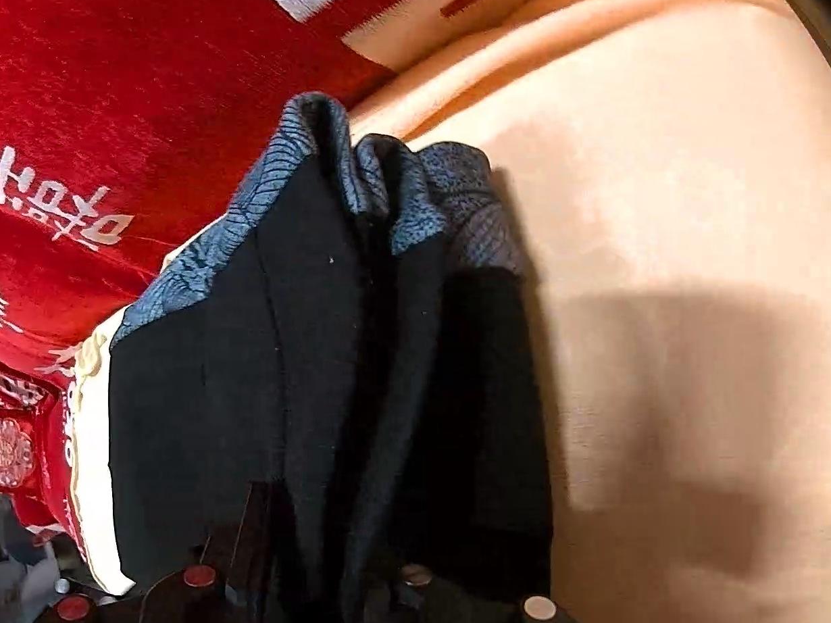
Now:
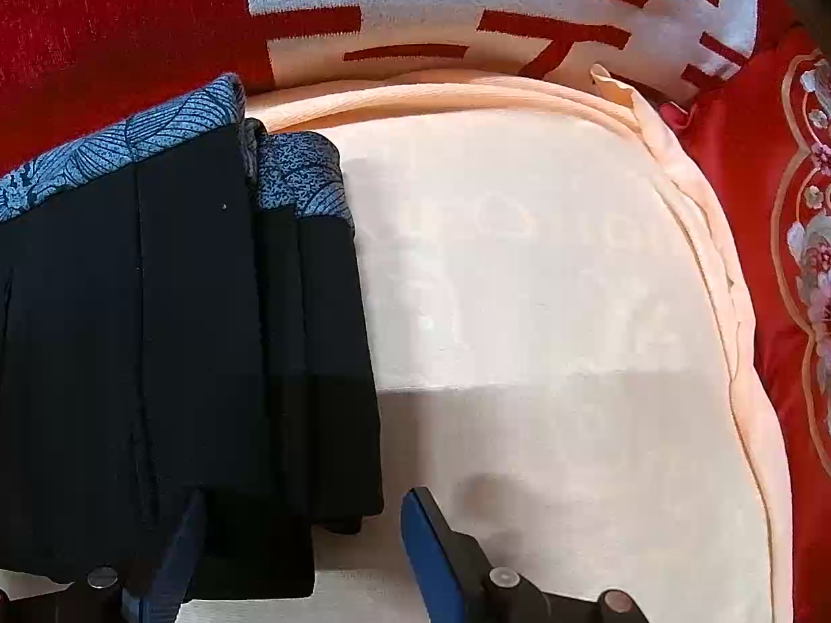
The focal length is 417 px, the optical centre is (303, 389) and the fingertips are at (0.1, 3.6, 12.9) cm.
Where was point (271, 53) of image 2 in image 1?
[355, 47]
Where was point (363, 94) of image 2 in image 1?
[486, 54]
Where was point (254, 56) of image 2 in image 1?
[340, 58]
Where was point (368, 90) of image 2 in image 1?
[491, 47]
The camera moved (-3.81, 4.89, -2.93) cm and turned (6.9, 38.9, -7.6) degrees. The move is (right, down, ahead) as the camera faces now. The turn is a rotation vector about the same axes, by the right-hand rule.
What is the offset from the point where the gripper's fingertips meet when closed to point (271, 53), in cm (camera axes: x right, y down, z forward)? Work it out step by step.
Match in image 1: (355, 47)
Lens distortion: too large to triangulate
Depth ~ 17.4 cm
Right of the camera ~ -1.8 cm
Down from the camera ~ -18.7 cm
From the fingertips = (right, down, depth) - fingertips = (-1.8, -18.7, 17.4) - (0.1, 3.6, 12.9) = (-1.9, -22.3, 4.5) cm
Between the fingers? no
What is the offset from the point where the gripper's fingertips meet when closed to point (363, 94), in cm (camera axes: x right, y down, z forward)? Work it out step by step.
Match in image 1: (486, 54)
Lens distortion: too large to triangulate
Depth ~ 19.3 cm
Right of the camera ~ 3.5 cm
Down from the camera ~ -17.0 cm
From the fingertips = (right, down, depth) - fingertips = (3.5, -17.0, 19.3) - (0.1, 3.6, 12.9) = (3.4, -20.6, 6.4) cm
Between the fingers? no
